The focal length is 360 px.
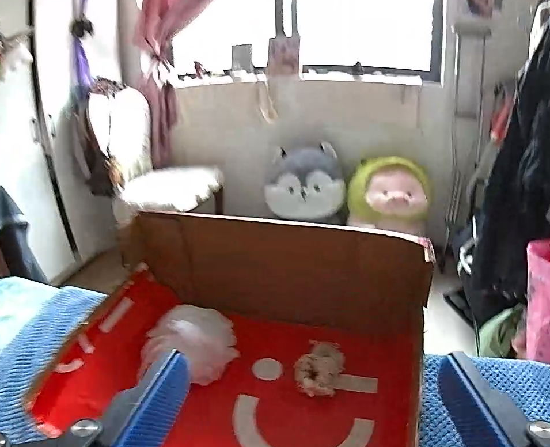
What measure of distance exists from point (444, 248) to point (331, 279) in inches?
64.49

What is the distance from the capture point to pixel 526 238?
0.805 metres

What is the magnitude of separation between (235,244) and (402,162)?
1.444m

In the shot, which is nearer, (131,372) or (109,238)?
(131,372)

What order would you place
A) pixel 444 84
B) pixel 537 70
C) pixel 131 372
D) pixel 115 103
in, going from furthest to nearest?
1. pixel 115 103
2. pixel 444 84
3. pixel 537 70
4. pixel 131 372

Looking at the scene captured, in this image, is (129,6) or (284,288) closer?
(284,288)

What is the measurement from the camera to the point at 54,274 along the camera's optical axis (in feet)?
5.522

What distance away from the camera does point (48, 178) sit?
62.72 inches

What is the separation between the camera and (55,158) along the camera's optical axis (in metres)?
1.594

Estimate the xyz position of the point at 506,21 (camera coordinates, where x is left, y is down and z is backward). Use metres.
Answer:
(-1.036, -0.994, -1.208)

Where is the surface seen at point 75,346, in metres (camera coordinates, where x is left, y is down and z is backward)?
(0.230, 0.131, -0.341)

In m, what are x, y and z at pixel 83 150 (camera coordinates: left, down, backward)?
(1.023, -0.405, -1.675)

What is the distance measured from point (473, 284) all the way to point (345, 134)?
101.5 cm

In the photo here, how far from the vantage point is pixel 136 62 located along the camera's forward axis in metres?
1.960

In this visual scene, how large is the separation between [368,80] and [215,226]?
1499 millimetres

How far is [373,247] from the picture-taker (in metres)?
0.348

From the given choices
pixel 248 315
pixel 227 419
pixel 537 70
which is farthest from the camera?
pixel 537 70

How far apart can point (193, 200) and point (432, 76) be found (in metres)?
1.339

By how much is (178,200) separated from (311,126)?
0.771 m

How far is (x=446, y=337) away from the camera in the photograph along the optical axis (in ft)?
4.237

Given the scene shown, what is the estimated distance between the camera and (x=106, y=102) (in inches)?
66.38

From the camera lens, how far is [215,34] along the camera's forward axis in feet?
6.121

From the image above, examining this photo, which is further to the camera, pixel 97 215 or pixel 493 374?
pixel 97 215
